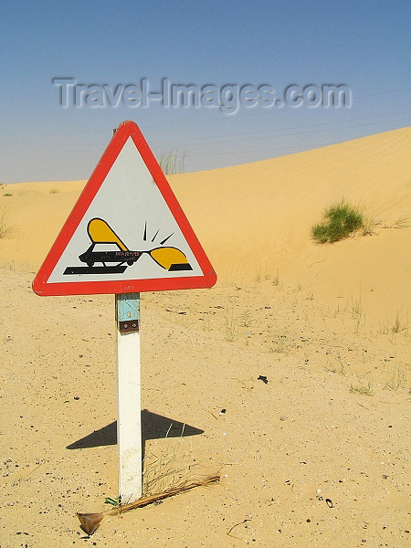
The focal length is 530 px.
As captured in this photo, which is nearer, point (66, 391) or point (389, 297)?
point (66, 391)

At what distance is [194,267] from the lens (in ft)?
8.48

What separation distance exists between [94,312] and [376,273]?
6.15 meters

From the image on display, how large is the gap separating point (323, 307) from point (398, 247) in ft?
9.11

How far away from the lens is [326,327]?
25.5ft

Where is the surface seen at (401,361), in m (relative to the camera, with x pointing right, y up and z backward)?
(2.32, -1.03, -6.22)

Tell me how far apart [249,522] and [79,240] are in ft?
5.10

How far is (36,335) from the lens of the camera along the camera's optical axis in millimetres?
4684

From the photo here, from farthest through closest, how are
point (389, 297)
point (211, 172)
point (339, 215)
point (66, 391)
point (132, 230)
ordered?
1. point (211, 172)
2. point (339, 215)
3. point (389, 297)
4. point (66, 391)
5. point (132, 230)

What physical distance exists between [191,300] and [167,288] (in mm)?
6528

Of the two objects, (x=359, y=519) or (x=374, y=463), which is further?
(x=374, y=463)

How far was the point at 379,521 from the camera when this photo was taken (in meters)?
2.60

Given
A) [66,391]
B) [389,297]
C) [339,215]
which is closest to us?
[66,391]

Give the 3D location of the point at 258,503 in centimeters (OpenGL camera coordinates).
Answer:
(27, -117, -267)

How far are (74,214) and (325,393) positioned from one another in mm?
2694

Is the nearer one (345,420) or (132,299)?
(132,299)

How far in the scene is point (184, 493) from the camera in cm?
271

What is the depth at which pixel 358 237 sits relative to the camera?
12062 mm

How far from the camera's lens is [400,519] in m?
2.62

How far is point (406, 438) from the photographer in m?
3.50

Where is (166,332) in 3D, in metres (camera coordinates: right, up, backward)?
(-0.40, -0.60, -5.36)

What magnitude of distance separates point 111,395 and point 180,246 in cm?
176

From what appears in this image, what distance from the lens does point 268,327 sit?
24.6 ft
